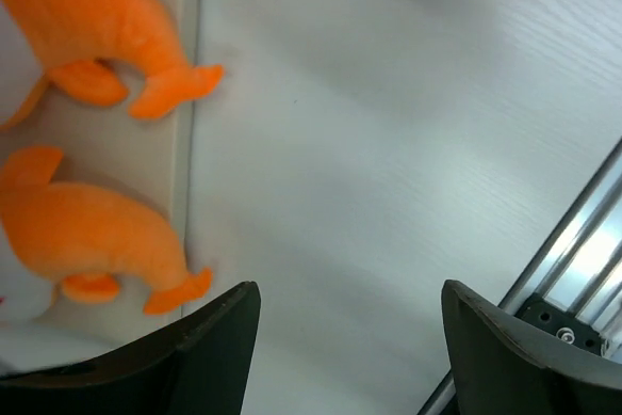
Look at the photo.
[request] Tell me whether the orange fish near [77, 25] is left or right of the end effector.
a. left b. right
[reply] a
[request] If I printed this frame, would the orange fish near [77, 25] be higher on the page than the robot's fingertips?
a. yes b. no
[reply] a
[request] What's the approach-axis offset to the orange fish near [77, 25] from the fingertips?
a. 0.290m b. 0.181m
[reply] b
